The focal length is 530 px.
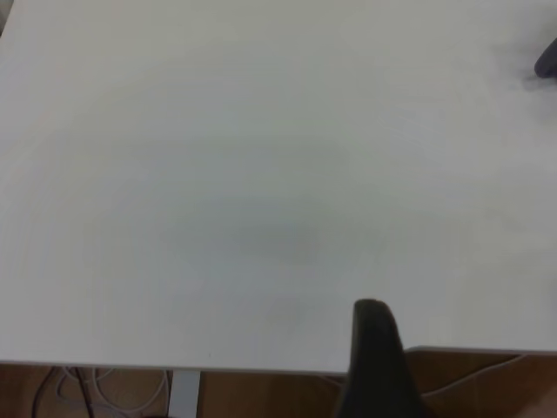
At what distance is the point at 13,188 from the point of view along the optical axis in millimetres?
530

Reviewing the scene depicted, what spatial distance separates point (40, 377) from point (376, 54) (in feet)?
5.900

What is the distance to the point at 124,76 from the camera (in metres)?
0.590

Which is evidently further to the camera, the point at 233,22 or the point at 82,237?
the point at 233,22

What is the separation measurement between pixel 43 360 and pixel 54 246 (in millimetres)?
105

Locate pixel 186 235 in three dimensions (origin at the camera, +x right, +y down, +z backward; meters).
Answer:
(-0.093, 0.019, -0.509)

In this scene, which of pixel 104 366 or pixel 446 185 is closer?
pixel 104 366

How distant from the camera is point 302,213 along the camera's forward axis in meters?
0.519

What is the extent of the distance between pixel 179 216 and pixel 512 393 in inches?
54.72

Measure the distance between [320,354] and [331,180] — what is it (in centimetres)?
17.3

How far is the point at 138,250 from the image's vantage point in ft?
1.650

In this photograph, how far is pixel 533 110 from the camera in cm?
57.1

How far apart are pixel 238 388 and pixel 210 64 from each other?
4.111 ft

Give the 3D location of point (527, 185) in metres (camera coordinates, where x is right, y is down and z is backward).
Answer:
(0.241, -0.030, -0.533)

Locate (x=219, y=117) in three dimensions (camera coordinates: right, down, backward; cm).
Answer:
(-6.9, -10.4, -56.7)

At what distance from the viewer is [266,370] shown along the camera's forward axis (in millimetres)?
458

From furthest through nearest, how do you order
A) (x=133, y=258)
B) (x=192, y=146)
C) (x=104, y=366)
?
1. (x=192, y=146)
2. (x=133, y=258)
3. (x=104, y=366)

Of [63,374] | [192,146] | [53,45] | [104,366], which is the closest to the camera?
[104,366]

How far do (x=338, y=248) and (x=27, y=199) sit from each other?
30.7 cm

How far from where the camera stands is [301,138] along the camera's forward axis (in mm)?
556

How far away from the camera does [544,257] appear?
0.501m

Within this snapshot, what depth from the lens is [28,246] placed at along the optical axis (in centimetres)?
50.5

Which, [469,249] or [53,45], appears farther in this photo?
[53,45]
